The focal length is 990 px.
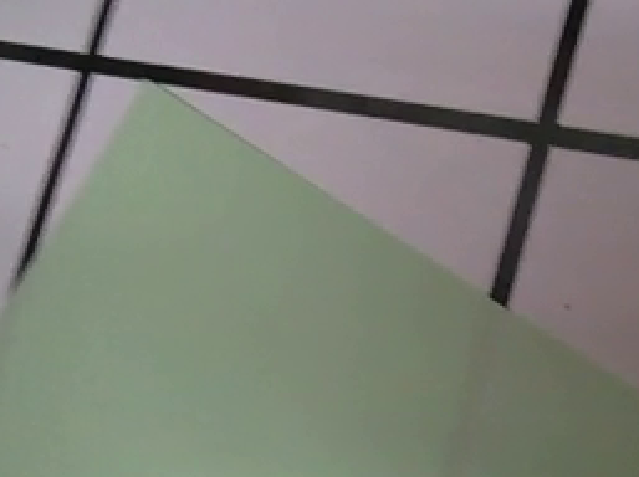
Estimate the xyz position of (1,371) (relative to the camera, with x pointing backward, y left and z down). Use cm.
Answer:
(-20.6, 6.3, 2.7)

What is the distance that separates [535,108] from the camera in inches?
6.60

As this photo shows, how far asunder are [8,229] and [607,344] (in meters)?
0.127

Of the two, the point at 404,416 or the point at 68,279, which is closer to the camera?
the point at 404,416

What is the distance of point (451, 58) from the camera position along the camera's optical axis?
178mm

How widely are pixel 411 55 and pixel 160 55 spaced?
0.055 metres

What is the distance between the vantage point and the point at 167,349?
0.621 feet

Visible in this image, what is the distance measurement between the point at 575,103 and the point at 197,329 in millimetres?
80

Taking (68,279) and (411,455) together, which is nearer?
(411,455)

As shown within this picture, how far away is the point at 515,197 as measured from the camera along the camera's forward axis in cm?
16.5

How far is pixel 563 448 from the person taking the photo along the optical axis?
5.91 inches

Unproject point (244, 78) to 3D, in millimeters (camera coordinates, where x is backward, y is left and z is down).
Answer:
(-197, 14, -30)

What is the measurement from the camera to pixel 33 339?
0.670 feet

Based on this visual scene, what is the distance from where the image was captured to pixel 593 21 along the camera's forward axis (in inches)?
6.57

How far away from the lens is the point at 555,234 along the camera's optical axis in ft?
0.525

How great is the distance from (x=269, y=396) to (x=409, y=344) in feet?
0.091

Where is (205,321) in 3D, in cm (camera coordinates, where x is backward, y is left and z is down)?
(-18.7, 2.1, 1.6)

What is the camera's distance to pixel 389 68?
18.3 centimetres

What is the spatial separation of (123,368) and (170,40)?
0.217 ft

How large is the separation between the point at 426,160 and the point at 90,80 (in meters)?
0.078
